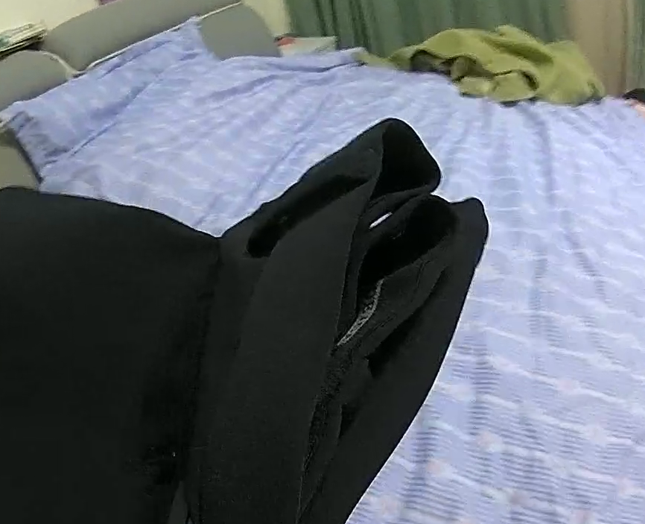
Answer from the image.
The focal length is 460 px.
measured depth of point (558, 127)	998 mm
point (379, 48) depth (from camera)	2214 mm
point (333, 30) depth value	2261 mm
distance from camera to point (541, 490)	381 mm
